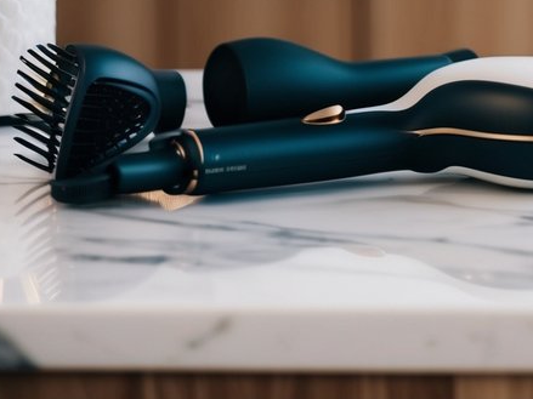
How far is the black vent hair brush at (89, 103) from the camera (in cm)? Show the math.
Opposite edges: (12, 97), (186, 96)
True span across the view ≈ 8.3 cm
Span in the image = √((186 − 12)² + (97 − 96)²) = 174 px
Focal length ≈ 3350 px
Depth = focal length × true span / span in the image = 3350 × 8.3 / 174 = 159.8 cm
